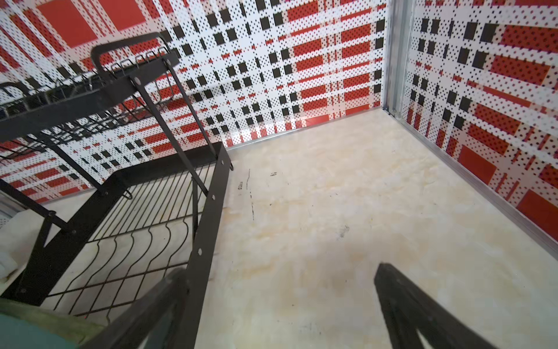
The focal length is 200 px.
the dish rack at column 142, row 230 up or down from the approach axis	down
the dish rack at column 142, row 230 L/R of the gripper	left
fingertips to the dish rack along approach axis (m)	0.22
